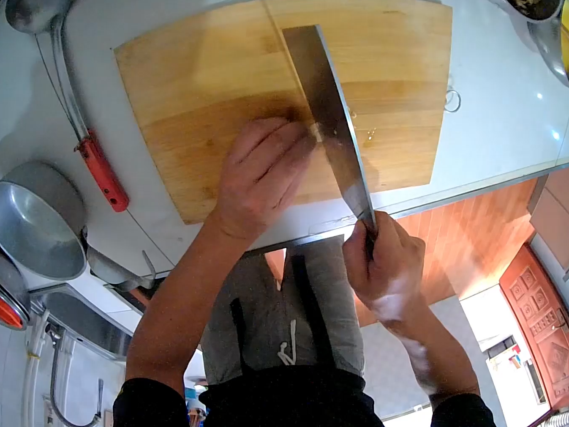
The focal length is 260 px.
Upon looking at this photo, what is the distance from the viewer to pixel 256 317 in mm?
488

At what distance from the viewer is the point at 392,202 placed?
0.35m

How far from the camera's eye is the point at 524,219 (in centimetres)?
150.2

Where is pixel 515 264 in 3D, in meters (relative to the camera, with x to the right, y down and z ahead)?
(2.432, 0.529, 1.913)

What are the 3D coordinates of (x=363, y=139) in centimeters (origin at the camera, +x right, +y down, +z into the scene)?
(8.6, -8.3, 27.3)

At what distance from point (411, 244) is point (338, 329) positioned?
35.5 cm

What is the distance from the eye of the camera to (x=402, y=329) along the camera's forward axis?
0.812 feet

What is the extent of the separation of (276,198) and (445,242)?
1.88 m

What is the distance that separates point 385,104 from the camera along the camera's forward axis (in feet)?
0.79

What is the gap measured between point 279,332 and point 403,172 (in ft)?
1.19

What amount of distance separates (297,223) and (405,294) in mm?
194

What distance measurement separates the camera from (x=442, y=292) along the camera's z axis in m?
2.13

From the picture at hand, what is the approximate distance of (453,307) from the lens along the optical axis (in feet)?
6.64

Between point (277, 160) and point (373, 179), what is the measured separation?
0.15 meters

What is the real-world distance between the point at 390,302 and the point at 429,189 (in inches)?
8.12

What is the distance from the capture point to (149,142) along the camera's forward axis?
0.815ft

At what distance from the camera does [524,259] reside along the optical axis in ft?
5.70

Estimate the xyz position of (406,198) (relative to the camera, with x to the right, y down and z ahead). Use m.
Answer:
(0.178, -0.022, 0.353)
